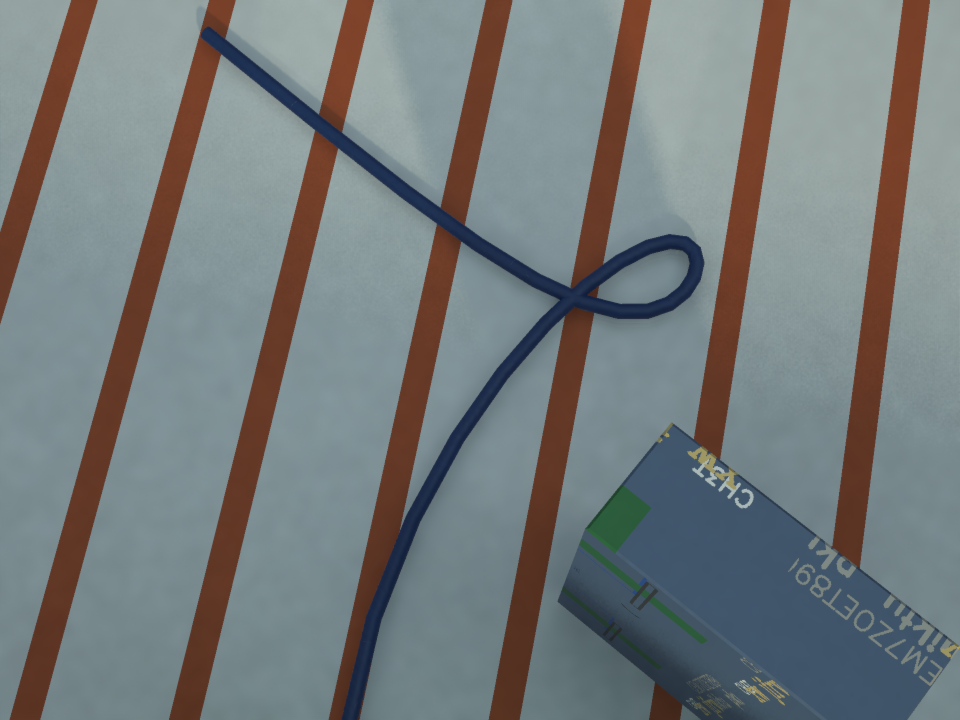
What depth does the camera see pixel (709, 433) at? Tell me briefly.
Answer: Estimated at 57.4 centimeters.
Which is further off, pixel (799, 591) or pixel (292, 258)? Tell me briefly.
Answer: Probably pixel (292, 258).
In this picture, how far from the camera is pixel (239, 68)? Tell me briefly.
Answer: About 61.7 centimeters from the camera.
Any idea how far pixel (292, 258) is from pixel (799, 591)? Tell me briefly.
Answer: Roughly 29.0 centimeters.
